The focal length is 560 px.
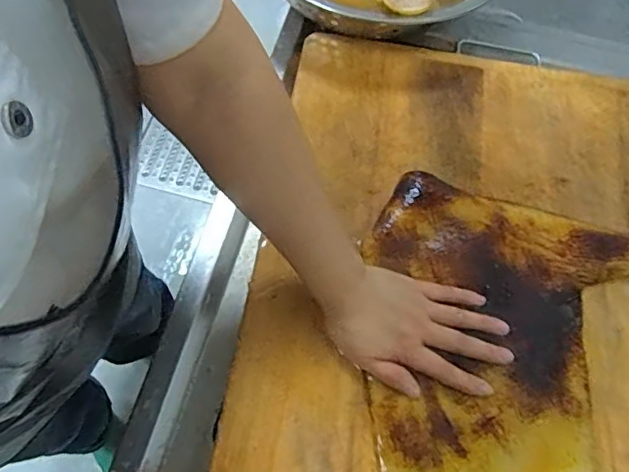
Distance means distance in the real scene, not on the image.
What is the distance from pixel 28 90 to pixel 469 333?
1.305ft

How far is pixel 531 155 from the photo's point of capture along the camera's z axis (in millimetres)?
601

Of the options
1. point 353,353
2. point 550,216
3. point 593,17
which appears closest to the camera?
point 353,353

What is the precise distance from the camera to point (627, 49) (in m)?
0.737

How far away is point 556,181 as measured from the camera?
590 millimetres

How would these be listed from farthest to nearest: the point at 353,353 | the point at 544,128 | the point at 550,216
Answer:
the point at 544,128 → the point at 550,216 → the point at 353,353

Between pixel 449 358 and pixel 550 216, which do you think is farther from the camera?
pixel 550 216

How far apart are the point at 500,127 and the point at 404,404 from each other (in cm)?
31.6

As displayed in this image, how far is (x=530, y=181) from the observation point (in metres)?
0.587

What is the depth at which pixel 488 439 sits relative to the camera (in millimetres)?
467

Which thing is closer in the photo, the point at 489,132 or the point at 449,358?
the point at 449,358

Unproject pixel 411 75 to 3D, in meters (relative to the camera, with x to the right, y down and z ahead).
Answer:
(0.109, -0.185, 0.639)

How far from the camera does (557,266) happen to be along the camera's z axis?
1.765 feet

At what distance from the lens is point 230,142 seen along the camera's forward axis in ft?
1.216

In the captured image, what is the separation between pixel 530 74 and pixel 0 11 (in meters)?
0.597

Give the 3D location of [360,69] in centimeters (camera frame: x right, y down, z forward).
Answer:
(5.0, -19.1, 63.3)

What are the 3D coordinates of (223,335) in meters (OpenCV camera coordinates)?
(-0.086, 0.091, 0.521)

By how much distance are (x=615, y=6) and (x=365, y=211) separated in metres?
0.852

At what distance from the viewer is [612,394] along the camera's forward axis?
0.497m

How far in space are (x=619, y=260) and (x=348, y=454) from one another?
30.5cm

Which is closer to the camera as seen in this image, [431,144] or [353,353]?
[353,353]

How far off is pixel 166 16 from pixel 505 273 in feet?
1.231

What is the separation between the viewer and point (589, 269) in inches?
21.15
